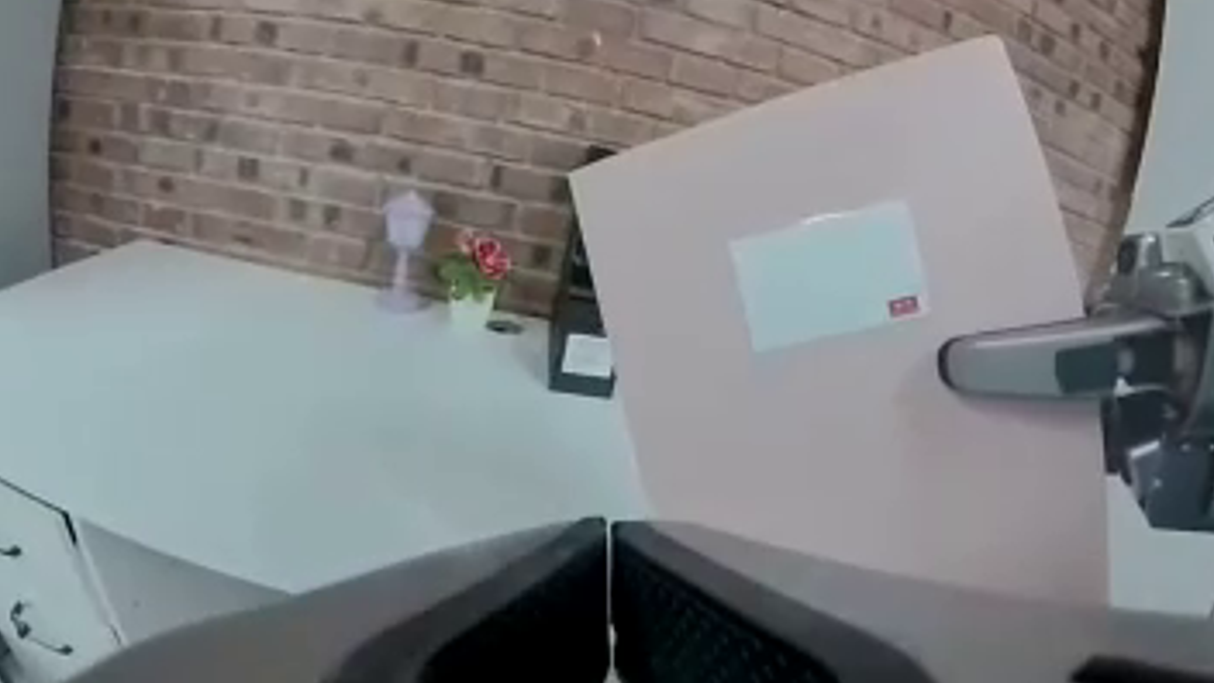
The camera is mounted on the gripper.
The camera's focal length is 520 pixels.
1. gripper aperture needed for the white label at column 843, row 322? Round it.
6 centimetres
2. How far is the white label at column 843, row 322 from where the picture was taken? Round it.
Maybe 23 centimetres.
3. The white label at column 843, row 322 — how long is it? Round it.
9 centimetres.
